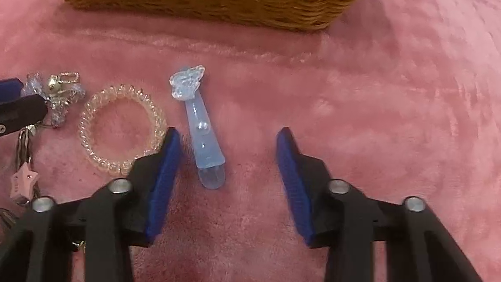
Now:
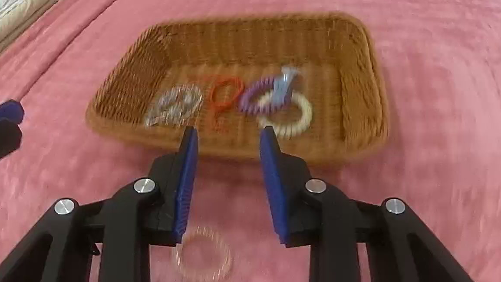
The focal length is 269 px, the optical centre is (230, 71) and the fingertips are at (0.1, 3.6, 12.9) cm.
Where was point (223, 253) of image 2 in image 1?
[155, 123]
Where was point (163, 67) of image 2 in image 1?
out of view
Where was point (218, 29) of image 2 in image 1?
out of view
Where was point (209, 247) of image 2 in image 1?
[134, 117]
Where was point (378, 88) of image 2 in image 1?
out of view
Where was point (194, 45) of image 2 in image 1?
out of view
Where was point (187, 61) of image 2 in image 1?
out of view
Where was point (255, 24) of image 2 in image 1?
out of view
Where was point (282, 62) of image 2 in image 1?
out of view
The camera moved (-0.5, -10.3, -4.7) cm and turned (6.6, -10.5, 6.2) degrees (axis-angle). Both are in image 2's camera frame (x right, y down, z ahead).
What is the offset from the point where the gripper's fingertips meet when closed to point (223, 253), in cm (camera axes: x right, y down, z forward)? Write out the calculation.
In image 1: (155, 123)
Lens distortion: too large to triangulate
Depth ≈ 18.3 cm
Right of the camera ≈ -0.5 cm
Down from the camera ≈ 14.9 cm
Offset = (right, down, depth) − fingertips = (-0.5, 14.9, 18.3) − (0.1, 3.6, 12.9) = (-0.6, 11.3, 5.4) cm
Between the fingers? no
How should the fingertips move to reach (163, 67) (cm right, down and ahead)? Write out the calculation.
In image 1: out of view, so can't triangulate
Depth ≈ 37.0 cm
Right of the camera ≈ -9.4 cm
Down from the camera ≈ -0.6 cm
Offset = (right, down, depth) − fingertips = (-9.4, -0.6, 37.0) − (0.1, 3.6, 12.9) = (-9.5, -4.2, 24.1) cm
Between the fingers? no
